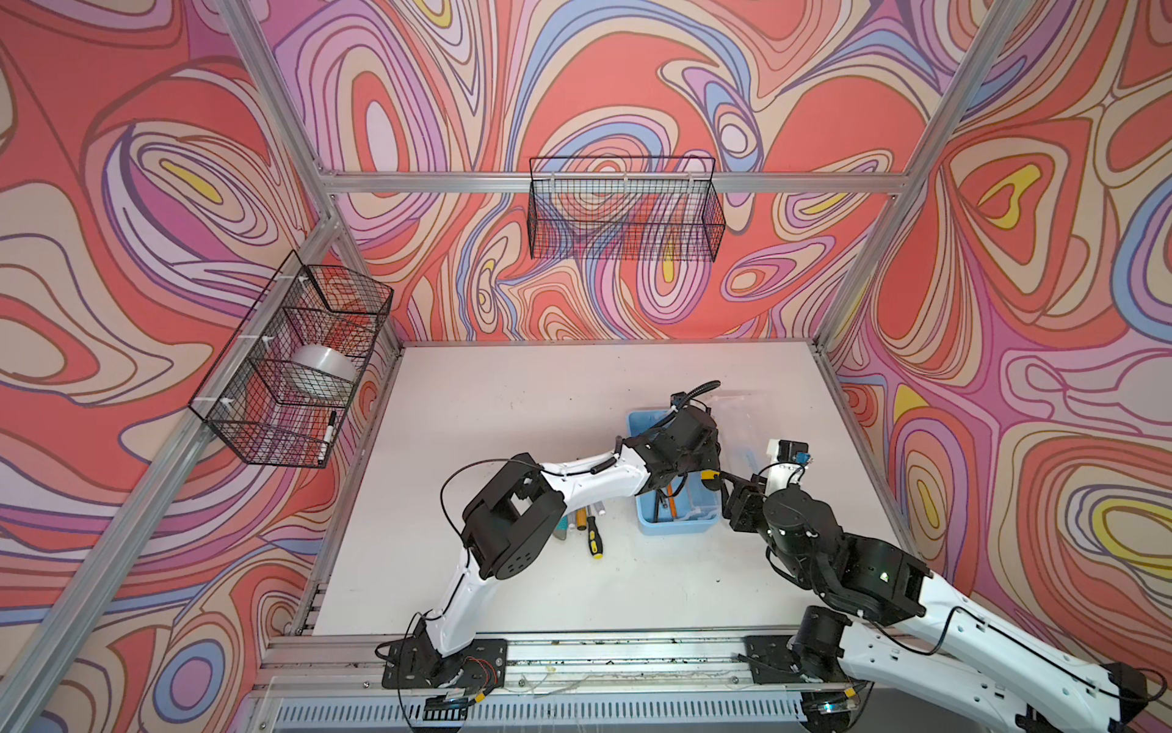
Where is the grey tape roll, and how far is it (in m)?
(324, 374), 0.712 m
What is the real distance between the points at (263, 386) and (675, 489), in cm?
71.0
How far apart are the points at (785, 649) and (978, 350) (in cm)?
60.6
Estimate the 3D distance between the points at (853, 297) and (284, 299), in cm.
125.7
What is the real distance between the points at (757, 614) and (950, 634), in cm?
39.5
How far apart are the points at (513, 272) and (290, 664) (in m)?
0.889
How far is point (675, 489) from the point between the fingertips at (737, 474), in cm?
12.0
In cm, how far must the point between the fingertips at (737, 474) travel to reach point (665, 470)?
12.9
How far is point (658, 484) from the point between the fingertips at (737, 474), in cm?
14.0
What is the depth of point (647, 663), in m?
0.762
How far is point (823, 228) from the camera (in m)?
1.035
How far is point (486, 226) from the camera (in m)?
1.021
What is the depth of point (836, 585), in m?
0.502
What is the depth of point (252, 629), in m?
0.732
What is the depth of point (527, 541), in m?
0.509
